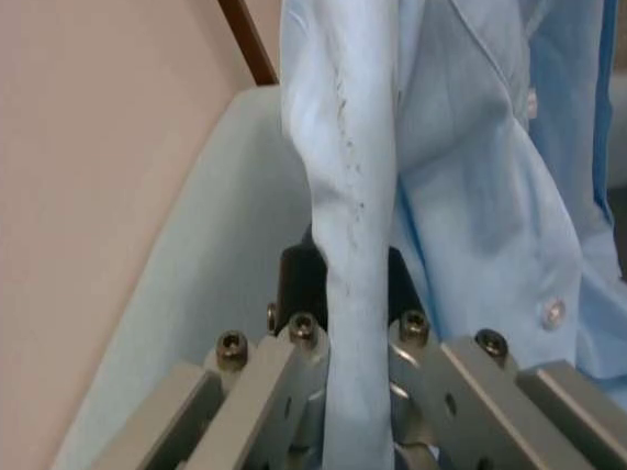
Q1. Which is closest to the camera between the point at [107, 159] and the point at [197, 185]? Tell me briefly.
A1. Should be the point at [107, 159].

Q2. Which is closest to the camera between the point at [270, 94] and the point at [17, 186]? Tell me briefly.
A2. Should be the point at [17, 186].

Q3. Which is closest to the camera between the point at [239, 278] and the point at [291, 208]? Tell me briefly.
A3. Should be the point at [239, 278].

Q4. Estimate the camera's range to the point at [73, 31]. Tell me briefly.
A4. About 454 millimeters.

Q5. Measure the straight-line distance from the point at [239, 278] to the point at [73, 31]. Tell me briefly.
A5. Just about 335 millimeters.

